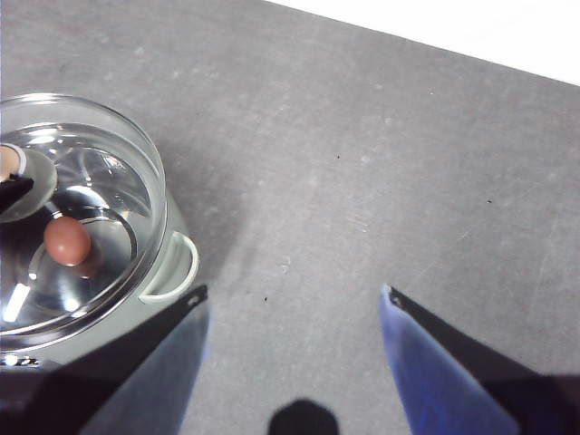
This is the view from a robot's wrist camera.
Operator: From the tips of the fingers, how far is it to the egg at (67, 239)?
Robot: 37.5 cm
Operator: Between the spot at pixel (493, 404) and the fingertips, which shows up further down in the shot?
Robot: the spot at pixel (493, 404)
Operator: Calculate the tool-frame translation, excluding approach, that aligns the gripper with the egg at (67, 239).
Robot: left 23.6 cm; down 10.4 cm
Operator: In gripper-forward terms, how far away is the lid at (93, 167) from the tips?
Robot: 32.2 cm
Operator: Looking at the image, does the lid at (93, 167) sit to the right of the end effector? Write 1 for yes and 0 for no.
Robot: 0
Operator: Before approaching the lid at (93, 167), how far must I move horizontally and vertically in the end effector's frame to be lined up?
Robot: left 22.1 cm; down 4.0 cm
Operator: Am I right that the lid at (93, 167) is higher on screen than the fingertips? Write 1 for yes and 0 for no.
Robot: 1
